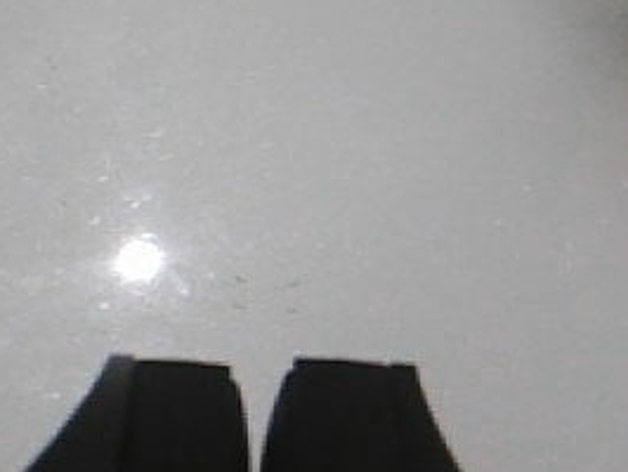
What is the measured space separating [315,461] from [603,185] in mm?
275

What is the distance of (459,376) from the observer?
313mm

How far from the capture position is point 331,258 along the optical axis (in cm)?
32.7

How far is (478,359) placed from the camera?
0.316 metres

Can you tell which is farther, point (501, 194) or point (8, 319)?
point (501, 194)

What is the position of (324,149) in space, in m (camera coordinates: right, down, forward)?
(0.003, -0.026, 0.348)

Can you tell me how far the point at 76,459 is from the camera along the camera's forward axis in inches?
3.64

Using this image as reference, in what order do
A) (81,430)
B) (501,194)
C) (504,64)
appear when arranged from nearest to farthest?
(81,430), (501,194), (504,64)

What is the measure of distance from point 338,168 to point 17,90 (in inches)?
3.92

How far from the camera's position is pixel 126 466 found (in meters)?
0.095

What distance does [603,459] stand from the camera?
0.306 metres

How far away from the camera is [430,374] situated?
31.1cm

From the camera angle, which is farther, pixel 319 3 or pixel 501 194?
pixel 319 3

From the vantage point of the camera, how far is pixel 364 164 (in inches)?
13.69

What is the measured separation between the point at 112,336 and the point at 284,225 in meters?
0.060

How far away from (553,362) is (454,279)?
35 millimetres

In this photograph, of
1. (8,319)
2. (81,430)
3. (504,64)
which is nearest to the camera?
(81,430)

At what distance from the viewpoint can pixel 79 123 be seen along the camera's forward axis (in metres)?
0.341

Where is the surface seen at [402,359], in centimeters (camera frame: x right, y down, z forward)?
(2.4, 3.3, 31.3)

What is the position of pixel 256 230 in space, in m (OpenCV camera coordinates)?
(-0.016, -0.002, 0.329)

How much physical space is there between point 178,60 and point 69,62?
1.33 inches

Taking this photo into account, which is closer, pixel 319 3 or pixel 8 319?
pixel 8 319
